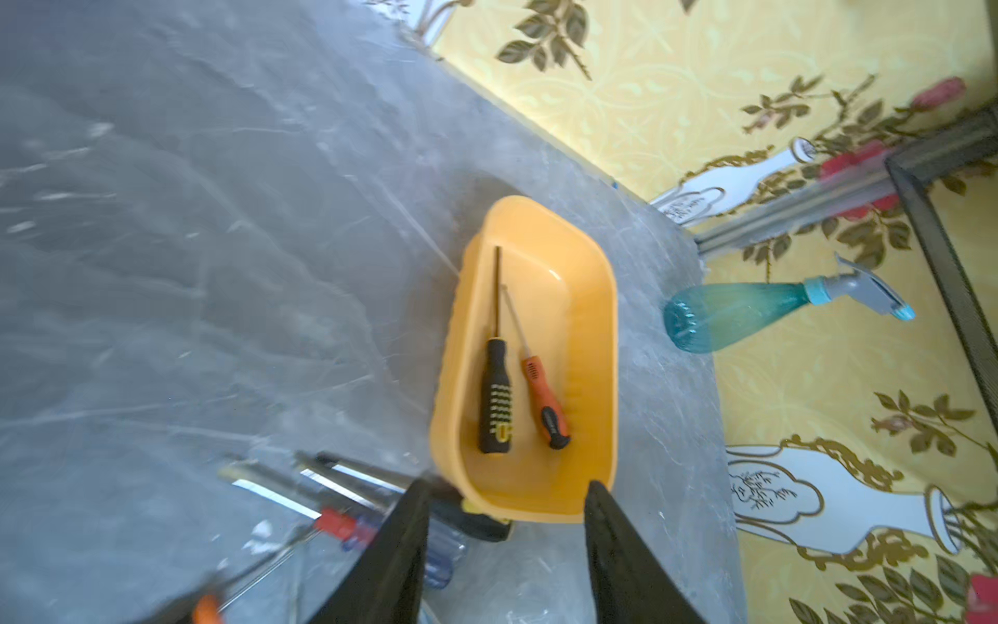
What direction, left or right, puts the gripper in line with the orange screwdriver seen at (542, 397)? right
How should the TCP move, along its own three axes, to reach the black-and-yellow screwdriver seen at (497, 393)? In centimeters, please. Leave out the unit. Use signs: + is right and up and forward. [-0.4, -11.0, 16.9]
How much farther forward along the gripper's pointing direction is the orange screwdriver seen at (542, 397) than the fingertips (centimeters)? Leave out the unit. 19.7
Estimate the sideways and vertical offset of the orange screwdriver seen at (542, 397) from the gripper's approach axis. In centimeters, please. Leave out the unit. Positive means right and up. [3.9, -13.8]
